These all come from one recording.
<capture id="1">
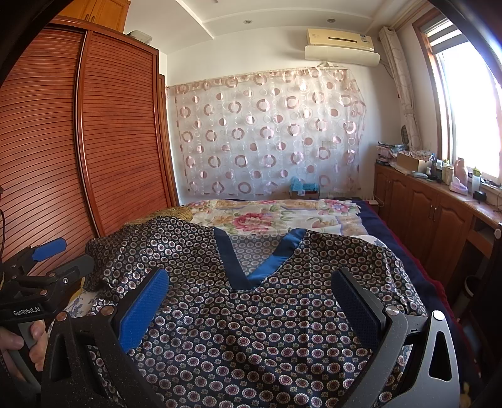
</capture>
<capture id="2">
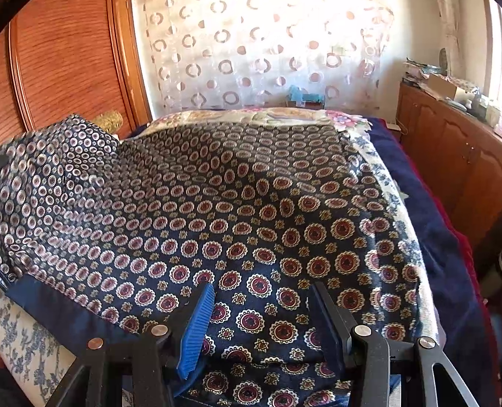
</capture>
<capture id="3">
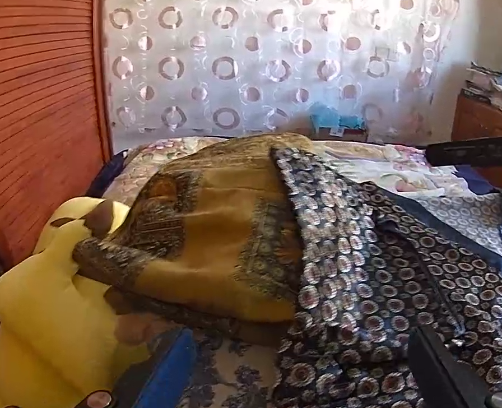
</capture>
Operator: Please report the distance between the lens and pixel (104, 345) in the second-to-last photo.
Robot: 0.06 meters
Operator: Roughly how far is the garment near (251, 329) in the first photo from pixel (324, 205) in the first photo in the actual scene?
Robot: 1.27 meters
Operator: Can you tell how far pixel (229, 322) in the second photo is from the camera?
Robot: 0.17 meters
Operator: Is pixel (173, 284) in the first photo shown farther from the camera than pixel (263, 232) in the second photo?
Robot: yes
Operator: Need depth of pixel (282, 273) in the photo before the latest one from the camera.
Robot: 0.20 meters
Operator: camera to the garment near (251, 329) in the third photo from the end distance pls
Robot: 0.22 meters
